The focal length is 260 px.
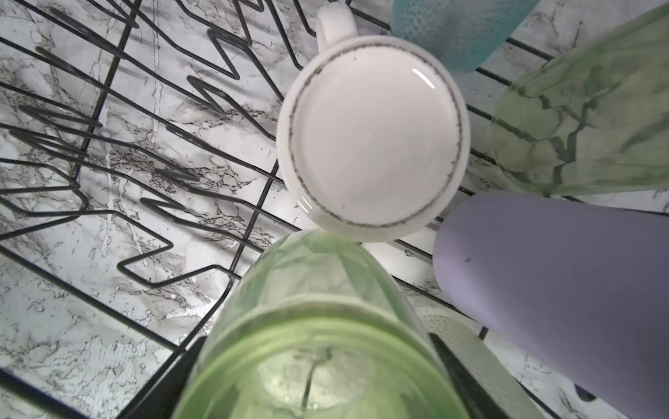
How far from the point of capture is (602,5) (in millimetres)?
214

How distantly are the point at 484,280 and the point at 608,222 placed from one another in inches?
2.11

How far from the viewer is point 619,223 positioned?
104 mm

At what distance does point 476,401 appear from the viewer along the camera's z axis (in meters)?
0.068

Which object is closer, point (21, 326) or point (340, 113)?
point (340, 113)

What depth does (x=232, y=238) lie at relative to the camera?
21.3cm

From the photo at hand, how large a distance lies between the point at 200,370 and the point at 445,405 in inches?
2.34

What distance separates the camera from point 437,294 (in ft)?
0.720

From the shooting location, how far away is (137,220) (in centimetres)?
21.3

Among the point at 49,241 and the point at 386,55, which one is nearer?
the point at 386,55

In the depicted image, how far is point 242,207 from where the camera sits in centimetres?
21.3

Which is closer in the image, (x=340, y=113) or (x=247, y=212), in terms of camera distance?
(x=340, y=113)

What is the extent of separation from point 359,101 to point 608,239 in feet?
0.338

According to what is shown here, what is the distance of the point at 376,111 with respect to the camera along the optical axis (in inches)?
4.29

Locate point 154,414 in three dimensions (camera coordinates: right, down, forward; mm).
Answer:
(-45, 48, 61)

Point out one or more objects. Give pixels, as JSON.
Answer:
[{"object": "teal cup", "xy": [455, 18]}]

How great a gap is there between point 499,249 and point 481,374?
0.207ft

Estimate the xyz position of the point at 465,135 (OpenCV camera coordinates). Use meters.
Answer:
(0.053, -0.028, 0.110)
